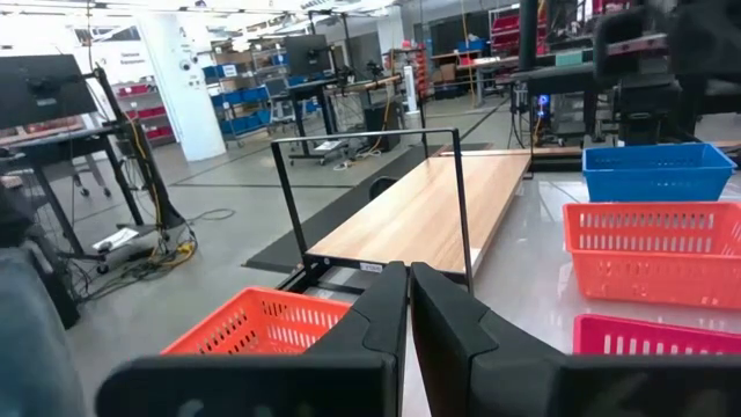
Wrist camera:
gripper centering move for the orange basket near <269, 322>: Left 112 mm; down 168 mm.
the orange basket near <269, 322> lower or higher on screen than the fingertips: Lower.
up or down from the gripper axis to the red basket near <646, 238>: Down.
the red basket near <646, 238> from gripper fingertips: 428 mm.
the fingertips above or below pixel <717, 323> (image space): Above.
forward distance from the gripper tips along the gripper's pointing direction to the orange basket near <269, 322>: 207 mm.
